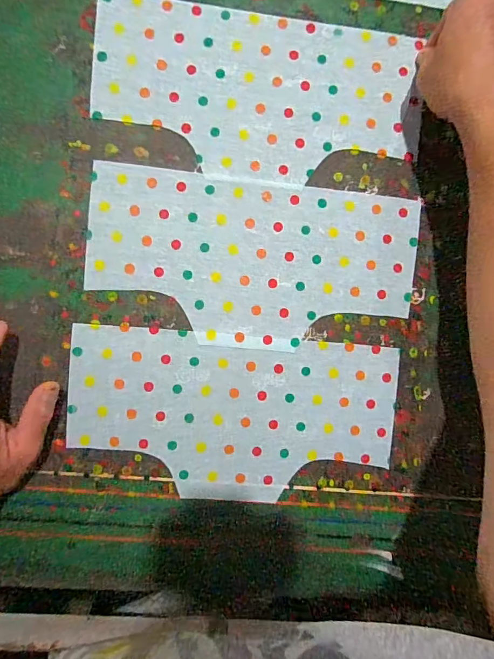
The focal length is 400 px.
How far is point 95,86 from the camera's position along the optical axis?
38.6cm

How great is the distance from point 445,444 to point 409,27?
1.412ft

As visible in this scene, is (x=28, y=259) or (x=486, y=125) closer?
(x=486, y=125)

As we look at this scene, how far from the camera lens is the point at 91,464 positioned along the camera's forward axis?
0.397m

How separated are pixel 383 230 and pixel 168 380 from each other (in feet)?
0.869

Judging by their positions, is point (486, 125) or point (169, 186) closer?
point (486, 125)

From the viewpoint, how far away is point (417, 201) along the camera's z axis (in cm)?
41.2

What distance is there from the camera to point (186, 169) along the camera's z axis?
39.4 cm

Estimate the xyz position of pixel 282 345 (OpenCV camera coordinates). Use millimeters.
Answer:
(36, 17, 406)

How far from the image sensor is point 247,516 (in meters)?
0.443

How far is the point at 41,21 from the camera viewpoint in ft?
1.250

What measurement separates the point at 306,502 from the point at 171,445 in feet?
0.495

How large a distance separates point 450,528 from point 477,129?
37.2 centimetres

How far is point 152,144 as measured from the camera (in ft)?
1.287

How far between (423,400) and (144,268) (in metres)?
0.314

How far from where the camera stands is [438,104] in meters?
0.351

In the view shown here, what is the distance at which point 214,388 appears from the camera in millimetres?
401

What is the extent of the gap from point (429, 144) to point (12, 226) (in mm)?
421

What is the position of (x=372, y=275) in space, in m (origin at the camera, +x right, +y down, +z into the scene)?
(0.129, -0.056, 0.413)

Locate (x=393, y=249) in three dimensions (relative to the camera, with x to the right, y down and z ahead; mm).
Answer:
(151, -82, 413)
